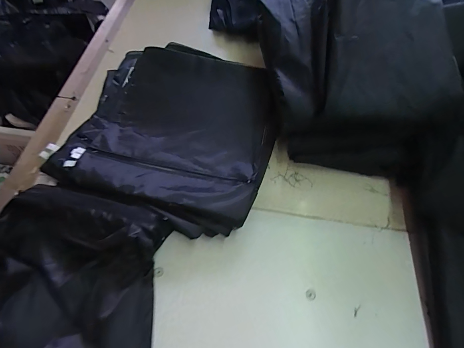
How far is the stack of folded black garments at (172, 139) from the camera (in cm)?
51.0
